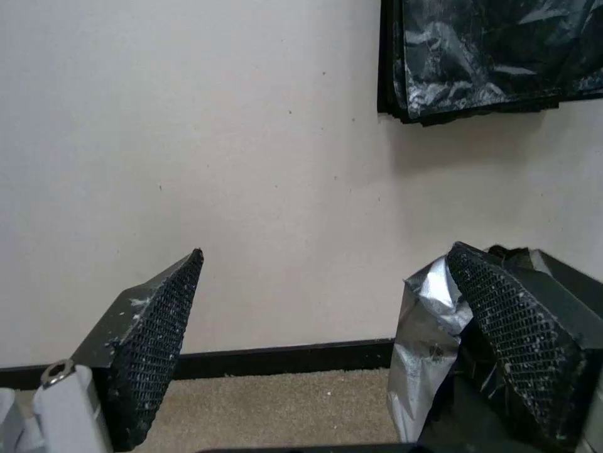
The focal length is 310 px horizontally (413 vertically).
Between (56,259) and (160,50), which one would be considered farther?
(56,259)

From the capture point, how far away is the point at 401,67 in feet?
1.334

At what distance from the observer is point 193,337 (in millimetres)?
682

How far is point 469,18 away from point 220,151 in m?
0.410

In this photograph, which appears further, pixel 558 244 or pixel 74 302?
pixel 74 302

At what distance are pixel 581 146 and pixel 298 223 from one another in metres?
0.486

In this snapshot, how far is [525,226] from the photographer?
1.808 ft

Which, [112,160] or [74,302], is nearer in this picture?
[112,160]

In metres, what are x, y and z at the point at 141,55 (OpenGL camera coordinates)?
(-0.270, 0.222, -0.515)

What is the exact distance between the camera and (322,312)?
2.097 feet

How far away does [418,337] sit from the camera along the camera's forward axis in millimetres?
332

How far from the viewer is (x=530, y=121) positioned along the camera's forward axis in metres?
0.498

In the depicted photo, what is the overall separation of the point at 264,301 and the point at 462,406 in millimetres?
419

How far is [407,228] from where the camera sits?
1.871 feet

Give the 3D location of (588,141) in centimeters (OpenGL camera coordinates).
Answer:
(47.2, 10.9, -49.9)

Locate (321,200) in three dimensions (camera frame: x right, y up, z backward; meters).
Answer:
(0.038, 0.041, -0.567)

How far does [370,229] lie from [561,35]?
13.04 inches

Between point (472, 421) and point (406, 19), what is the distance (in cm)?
35.4

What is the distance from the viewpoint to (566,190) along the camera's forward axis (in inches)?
20.71

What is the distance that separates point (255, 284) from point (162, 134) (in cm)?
27.7

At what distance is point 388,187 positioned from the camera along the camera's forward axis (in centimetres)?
55.0
